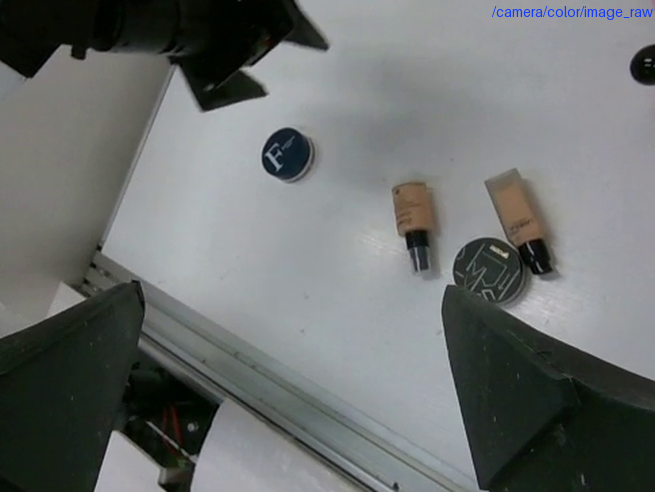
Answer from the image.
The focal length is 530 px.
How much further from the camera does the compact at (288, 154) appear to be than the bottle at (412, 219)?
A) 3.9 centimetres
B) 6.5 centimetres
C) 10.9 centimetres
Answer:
C) 10.9 centimetres
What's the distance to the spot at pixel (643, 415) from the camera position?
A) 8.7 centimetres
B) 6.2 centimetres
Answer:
B) 6.2 centimetres
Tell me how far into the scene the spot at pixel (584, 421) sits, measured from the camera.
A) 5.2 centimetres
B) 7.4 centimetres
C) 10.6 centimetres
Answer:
B) 7.4 centimetres
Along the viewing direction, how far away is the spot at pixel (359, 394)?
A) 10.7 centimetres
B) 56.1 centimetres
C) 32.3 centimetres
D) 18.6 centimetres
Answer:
B) 56.1 centimetres
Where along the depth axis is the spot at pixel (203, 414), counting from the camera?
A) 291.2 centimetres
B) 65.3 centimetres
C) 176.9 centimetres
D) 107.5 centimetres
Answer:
B) 65.3 centimetres
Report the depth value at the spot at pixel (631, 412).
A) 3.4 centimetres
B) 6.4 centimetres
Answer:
B) 6.4 centimetres
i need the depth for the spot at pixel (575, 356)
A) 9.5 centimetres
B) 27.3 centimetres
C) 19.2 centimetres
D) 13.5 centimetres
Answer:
A) 9.5 centimetres
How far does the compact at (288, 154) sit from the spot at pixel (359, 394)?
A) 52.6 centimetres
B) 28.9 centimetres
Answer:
B) 28.9 centimetres
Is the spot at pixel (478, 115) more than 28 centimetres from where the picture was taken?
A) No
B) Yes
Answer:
B) Yes
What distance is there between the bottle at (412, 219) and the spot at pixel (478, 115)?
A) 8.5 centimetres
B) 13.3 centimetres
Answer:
B) 13.3 centimetres
